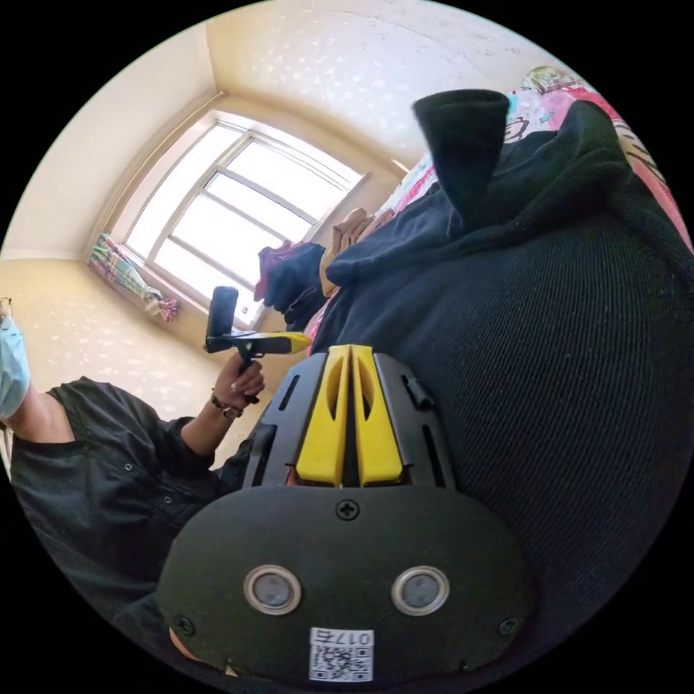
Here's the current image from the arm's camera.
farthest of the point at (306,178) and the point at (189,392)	The point at (306,178).
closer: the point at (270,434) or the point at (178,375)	The point at (270,434).
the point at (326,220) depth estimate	1.41 m.
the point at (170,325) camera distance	1.25 m.
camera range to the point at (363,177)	1.31 m.
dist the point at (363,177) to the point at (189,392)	2.05 m.
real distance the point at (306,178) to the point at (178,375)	1.91 m.
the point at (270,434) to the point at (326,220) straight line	1.73 m.
